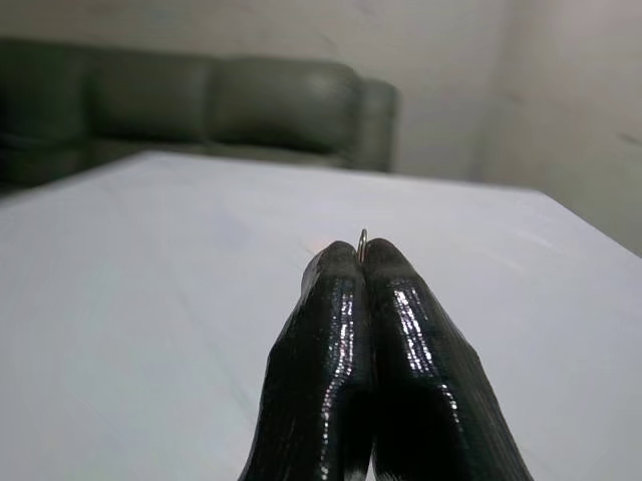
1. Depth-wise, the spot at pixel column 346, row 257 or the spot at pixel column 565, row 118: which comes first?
The spot at pixel column 346, row 257
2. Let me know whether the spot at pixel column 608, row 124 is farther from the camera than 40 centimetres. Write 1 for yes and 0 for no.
1
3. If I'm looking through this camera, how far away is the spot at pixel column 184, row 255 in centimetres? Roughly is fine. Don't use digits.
Thirty-eight centimetres
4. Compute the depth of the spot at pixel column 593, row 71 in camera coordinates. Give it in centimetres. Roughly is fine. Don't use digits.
Eighty-five centimetres
